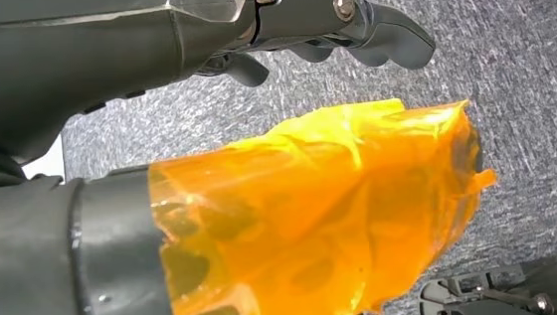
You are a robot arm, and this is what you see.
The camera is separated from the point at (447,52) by 61 cm.
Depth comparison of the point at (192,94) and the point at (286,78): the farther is the point at (192,94).
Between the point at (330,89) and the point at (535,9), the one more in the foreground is the point at (535,9).
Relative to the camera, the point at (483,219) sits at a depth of 56 cm.
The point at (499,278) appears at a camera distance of 53 cm.
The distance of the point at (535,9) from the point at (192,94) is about 69 cm.
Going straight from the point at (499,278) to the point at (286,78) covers 49 cm.
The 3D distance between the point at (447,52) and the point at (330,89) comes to 21 cm.
